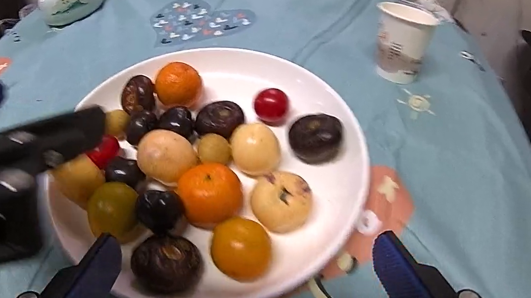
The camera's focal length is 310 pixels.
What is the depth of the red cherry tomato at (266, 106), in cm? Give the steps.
Physical span ≈ 3.0 cm
Endpoints: (254, 106), (288, 106)
Span in pixels = 288 - 254 = 34 px
Distance from the camera = focal length * physical span / span in pixels = 310 * 3.0 / 34 = 27.4 cm
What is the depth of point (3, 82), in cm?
34.5
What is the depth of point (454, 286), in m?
0.15
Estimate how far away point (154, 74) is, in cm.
29.7
